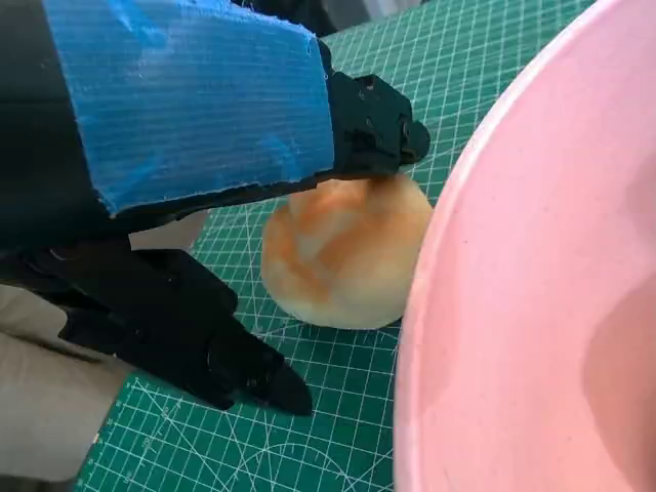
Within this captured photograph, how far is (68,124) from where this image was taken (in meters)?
0.05

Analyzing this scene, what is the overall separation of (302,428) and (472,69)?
0.21 meters

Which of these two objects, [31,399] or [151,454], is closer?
[151,454]

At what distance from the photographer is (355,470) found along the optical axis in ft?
0.47

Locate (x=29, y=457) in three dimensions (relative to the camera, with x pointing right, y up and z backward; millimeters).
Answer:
(-410, -289, -550)

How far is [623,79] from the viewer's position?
7.6 centimetres

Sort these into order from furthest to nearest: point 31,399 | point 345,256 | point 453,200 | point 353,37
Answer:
point 31,399
point 353,37
point 345,256
point 453,200

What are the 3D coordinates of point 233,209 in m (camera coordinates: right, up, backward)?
(-0.061, 0.026, -0.265)

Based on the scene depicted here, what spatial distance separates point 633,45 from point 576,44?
0.042ft

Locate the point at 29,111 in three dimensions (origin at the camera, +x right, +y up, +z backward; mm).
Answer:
(-35, 16, -47)

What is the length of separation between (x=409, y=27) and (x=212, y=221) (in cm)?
19.9

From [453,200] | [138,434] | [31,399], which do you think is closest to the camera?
[453,200]

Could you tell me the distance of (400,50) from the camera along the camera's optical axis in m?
0.28

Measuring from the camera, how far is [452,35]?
0.26 meters

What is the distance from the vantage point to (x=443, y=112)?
22.5 centimetres

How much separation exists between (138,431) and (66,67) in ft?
0.65

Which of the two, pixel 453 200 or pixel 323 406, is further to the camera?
pixel 323 406

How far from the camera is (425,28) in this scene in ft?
0.92

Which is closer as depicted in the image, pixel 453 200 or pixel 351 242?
pixel 453 200

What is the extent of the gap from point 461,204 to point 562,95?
31 millimetres

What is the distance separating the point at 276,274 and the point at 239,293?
0.221 feet

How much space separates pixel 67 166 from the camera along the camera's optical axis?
0.05 metres

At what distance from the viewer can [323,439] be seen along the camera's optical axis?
15.5cm
